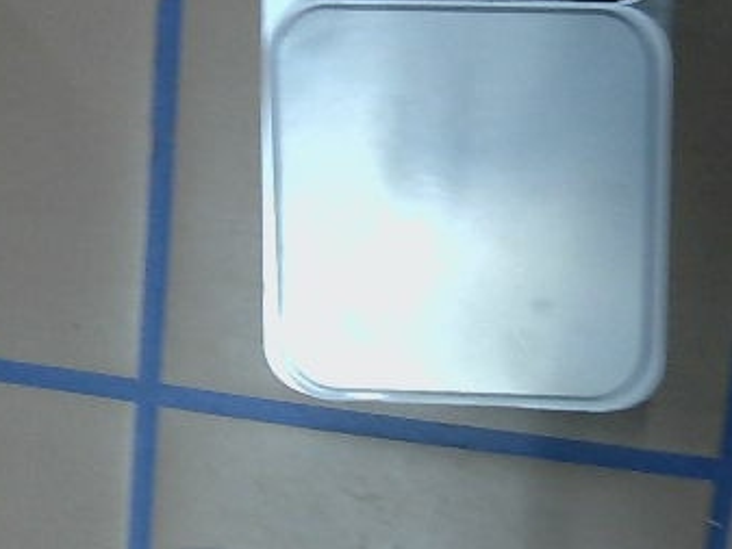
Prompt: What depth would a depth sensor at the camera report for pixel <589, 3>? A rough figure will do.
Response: Roughly 35 centimetres from the viewpoint.

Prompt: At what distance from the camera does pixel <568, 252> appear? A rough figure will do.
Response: That's 38 centimetres.

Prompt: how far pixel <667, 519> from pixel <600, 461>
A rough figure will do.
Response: Estimated: 4 centimetres.

